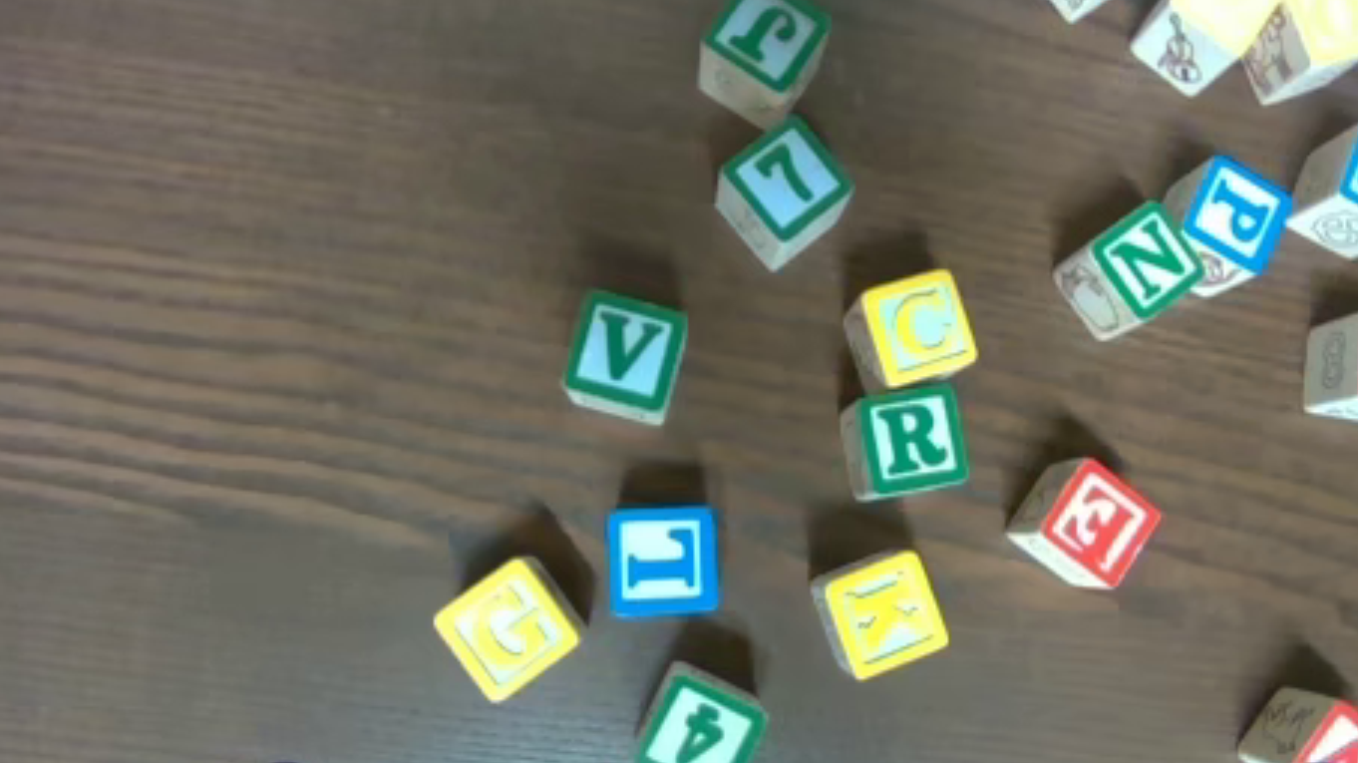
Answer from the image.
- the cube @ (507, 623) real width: 0.033 m
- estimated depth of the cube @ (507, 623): 0.271 m
